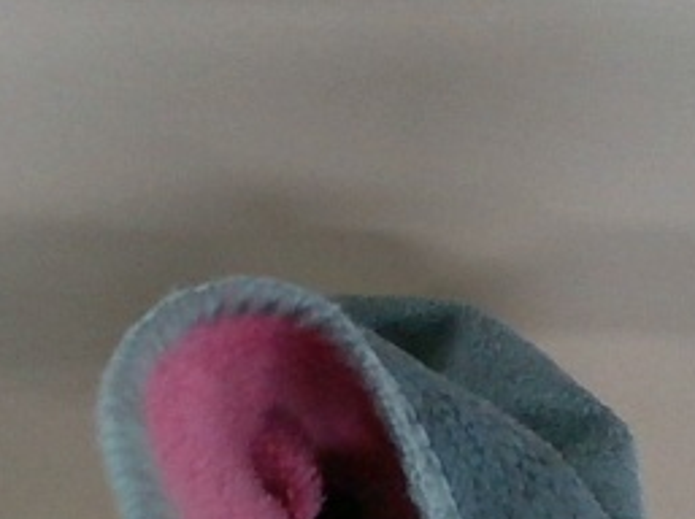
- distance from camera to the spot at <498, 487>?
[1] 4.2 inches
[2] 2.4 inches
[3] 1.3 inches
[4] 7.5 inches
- 4
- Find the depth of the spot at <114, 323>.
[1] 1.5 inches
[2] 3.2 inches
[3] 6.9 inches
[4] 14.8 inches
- 4
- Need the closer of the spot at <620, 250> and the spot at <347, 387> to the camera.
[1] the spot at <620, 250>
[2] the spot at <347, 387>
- 2
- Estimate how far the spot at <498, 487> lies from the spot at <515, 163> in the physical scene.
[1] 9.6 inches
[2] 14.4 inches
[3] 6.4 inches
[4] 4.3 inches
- 3
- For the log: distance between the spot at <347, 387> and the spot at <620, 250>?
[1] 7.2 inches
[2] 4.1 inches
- 1
